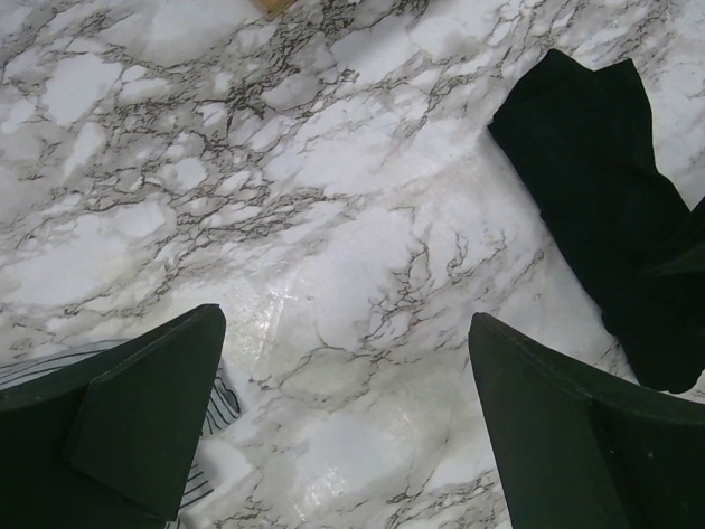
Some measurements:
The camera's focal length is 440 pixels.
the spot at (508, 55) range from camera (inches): 12.6
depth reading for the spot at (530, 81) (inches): 11.6
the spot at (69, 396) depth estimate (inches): 2.9
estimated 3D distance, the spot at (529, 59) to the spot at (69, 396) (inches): 13.7
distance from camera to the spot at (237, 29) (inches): 12.3
